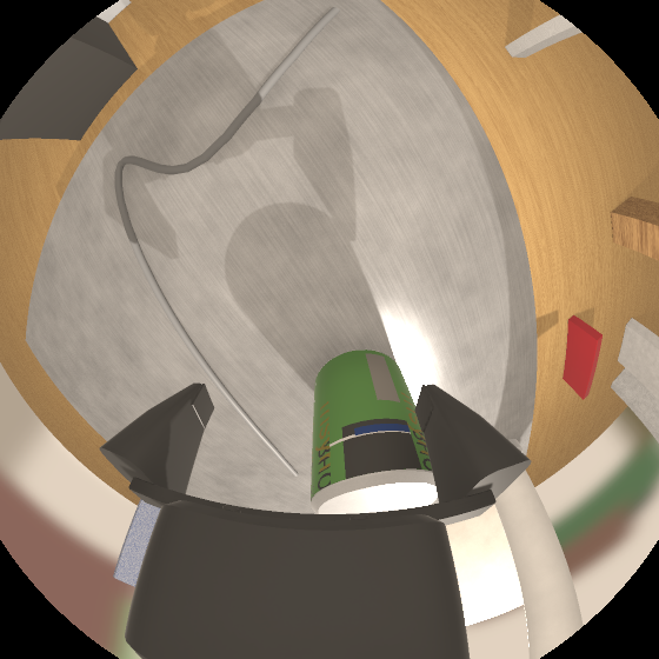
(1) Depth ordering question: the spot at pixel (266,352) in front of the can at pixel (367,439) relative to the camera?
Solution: No.
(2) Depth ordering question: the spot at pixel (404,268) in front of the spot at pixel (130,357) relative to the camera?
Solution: Yes.
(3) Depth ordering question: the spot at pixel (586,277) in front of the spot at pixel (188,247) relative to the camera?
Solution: No.
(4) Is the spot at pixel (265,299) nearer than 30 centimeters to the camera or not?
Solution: Yes.
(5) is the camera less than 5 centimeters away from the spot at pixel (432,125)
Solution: No.
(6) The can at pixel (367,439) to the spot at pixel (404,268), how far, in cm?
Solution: 11.1 centimeters.
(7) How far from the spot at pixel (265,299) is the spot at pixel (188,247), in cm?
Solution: 6.9 centimeters.
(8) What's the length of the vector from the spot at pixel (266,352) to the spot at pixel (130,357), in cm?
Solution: 15.3 centimeters.
